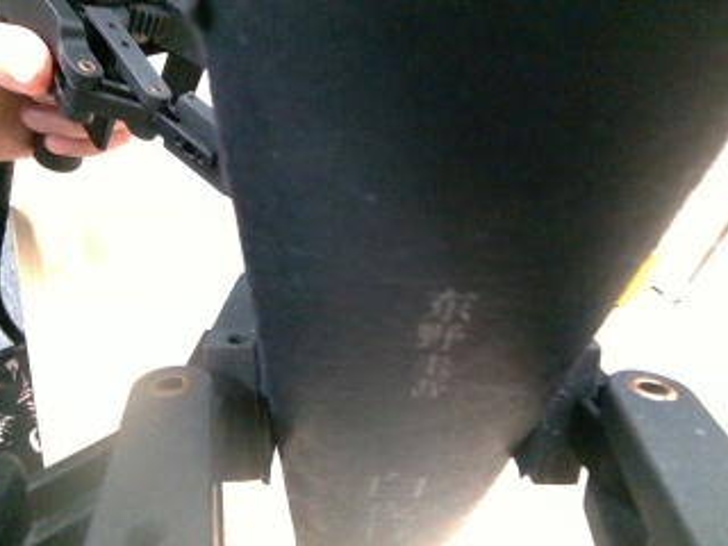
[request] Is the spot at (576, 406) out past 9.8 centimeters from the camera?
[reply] Nope.
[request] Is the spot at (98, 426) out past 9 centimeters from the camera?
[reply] Yep.
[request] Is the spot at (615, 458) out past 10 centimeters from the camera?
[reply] Nope.
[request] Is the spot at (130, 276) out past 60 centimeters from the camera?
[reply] Nope.
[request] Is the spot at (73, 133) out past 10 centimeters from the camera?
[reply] Yep.
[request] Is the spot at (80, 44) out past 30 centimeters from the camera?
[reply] Nope.
